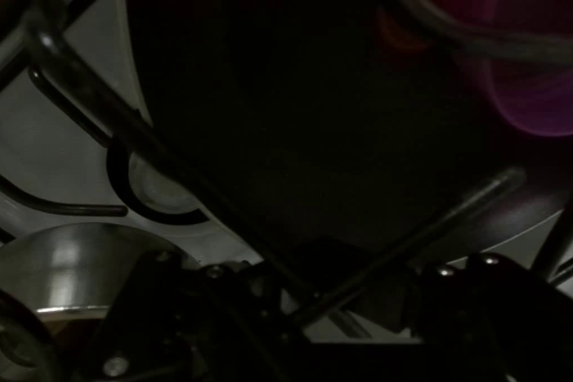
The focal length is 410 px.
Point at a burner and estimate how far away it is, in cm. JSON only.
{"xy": [154, 196], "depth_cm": 27.9}
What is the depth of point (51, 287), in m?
0.160
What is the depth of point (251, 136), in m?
0.197
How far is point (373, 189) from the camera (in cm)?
22.6
